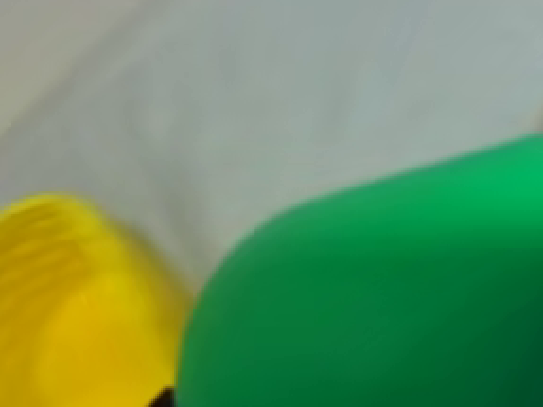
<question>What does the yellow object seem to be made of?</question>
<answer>It looks like it is made of plastic, though the blur makes it hard to be certain.</answer>
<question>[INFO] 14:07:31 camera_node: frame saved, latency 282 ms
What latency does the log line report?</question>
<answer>282 ms</answer>
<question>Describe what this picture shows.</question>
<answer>A blurry close-up shows a smooth, rounded green object in front, with a hollow-looking yellow object to its left and a pale grey surface behind them.</answer>
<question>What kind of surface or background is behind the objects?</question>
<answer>It is a plain, pale grey surface, too blurry to identify further.</answer>
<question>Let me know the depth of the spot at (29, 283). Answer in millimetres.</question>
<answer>Estimated at 453mm.</answer>
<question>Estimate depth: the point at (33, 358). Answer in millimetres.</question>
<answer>It's 480mm away.</answer>
